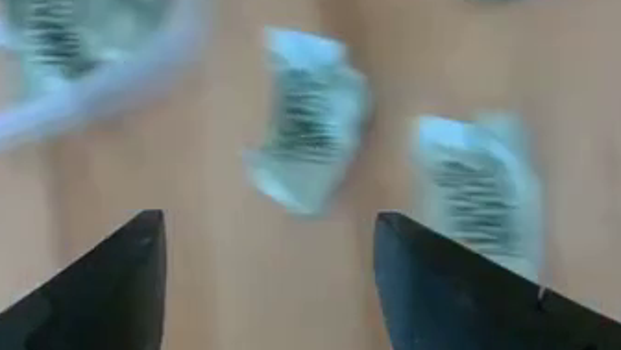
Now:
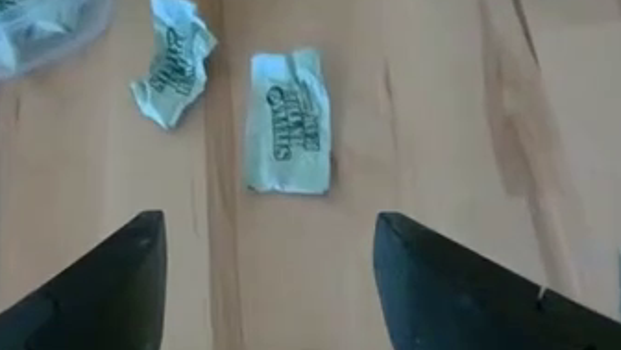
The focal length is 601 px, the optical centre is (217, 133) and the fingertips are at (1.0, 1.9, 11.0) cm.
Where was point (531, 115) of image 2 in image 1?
out of view
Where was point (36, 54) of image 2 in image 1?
[102, 105]
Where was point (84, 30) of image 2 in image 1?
[168, 67]
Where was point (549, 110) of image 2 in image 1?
out of view
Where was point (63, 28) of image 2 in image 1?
[142, 78]
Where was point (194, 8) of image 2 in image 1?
[339, 53]
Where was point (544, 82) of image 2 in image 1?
out of view
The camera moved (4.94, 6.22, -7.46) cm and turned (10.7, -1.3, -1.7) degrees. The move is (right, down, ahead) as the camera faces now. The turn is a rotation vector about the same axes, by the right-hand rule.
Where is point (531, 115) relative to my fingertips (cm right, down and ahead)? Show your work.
Same point in image 1: out of view, so can't triangulate
Depth ~ 21.9 cm
Right of the camera = (x - centre x) * depth / focal length = (531 - 217) * 21.9 / 601 = 11.4 cm
Down from the camera = (y - centre y) * depth / focal length = (115 - 133) * 21.9 / 601 = -0.7 cm
From the fingertips = (right, down, depth) - fingertips = (11.4, -0.7, 21.9) - (1.0, 1.9, 11.0) = (10.4, -2.6, 10.9) cm
Is that point where the fingertips would close? no
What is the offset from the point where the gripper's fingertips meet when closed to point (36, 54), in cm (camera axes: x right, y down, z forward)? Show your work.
Same point in image 1: (102, 105)
Lens distortion: small
Corrected for the turn = (102, 105) rotated by (-10.7, 1.3, 1.7) degrees = (114, 214)
Parallax in y = 214 - 54 = 160 px
Pixels from centre = 214 - 133 = 81 px
Depth = (focal length * move down - pixels from centre * move ahead) / parallax = (601 * 6.22 - 81 * (-7.46)) / 160 = (3738.22 - (-604.26)) / 160 = 4342.48 / 160 = 27.1 cm
Right of the camera = (x - centre x) * depth / focal length = (36 - 217) * 27.1 / 601 = -8.2 cm
Down from the camera = (y - centre y) * depth / focal length = (54 - 133) * 27.1 / 601 = -3.6 cm
From the fingertips = (right, down, depth) - fingertips = (-8.2, -3.6, 27.1) - (1.0, 1.9, 11.0) = (-9.2, -5.5, 16.1) cm
Is that point where the fingertips would close? no
